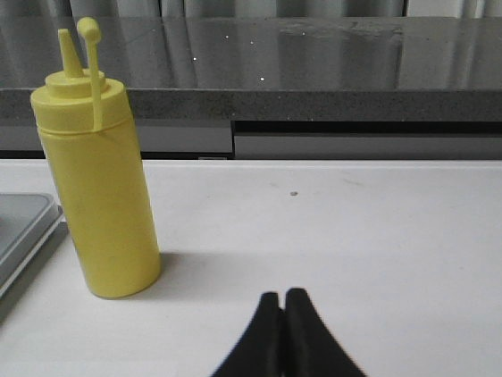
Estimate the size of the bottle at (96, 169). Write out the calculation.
Actual size ≈ 20.0 cm
Endpoints: (60, 29), (129, 294)
Size in the image = √((129 − 60)² + (294 − 29)²) = 274 px
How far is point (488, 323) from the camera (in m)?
0.333
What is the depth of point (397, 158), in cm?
59.4
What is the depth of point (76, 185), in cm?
30.5
